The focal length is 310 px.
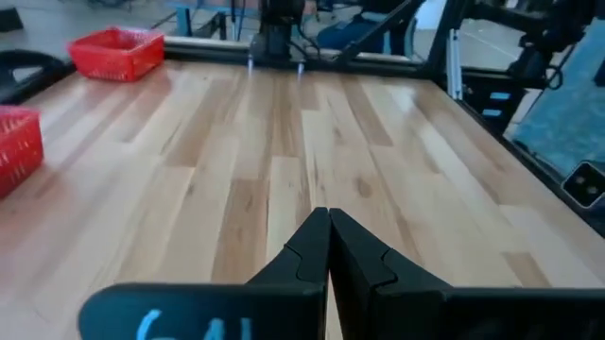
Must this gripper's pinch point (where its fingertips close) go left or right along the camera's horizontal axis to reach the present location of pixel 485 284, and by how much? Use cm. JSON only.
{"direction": "right", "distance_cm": 14.3}

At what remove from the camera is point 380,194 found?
350 mm

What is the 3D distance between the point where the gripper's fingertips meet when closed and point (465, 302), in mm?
75

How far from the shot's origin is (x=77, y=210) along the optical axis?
290 millimetres

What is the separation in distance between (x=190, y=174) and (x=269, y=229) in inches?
4.87

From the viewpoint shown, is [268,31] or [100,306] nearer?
[100,306]

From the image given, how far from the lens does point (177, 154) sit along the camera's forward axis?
0.38 m

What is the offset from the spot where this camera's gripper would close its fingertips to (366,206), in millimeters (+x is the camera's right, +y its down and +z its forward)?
(56, 16, 219)

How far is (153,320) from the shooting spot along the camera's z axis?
3.4 centimetres

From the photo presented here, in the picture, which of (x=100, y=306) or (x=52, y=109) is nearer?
(x=100, y=306)

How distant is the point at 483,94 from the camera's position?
0.72 metres

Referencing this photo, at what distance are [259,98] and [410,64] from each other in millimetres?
396

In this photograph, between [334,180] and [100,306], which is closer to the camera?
[100,306]

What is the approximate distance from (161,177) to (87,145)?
11.9cm

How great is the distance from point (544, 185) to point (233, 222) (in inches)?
15.39

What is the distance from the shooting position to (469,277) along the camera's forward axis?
10.28 inches

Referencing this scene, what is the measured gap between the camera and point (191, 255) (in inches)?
10.25

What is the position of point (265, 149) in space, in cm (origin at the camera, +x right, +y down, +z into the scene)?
(-5.2, -3.1, 40.3)

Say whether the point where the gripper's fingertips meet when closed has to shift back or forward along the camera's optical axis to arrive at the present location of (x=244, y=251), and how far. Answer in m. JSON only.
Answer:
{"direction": "forward", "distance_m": 0.159}

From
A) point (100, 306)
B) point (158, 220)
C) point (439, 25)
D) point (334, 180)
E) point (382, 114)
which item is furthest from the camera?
point (439, 25)

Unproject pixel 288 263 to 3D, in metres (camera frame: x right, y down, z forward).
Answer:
(-0.003, 0.020, 0.067)

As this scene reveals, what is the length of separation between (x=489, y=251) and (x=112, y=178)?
0.39 m

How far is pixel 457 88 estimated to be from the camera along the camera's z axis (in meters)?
0.63

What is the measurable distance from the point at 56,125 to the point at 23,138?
0.372 feet

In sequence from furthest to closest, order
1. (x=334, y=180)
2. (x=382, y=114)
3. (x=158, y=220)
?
1. (x=382, y=114)
2. (x=334, y=180)
3. (x=158, y=220)

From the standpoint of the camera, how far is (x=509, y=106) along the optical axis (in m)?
0.74

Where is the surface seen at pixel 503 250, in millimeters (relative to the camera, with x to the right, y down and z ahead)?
(190, 74, 290)
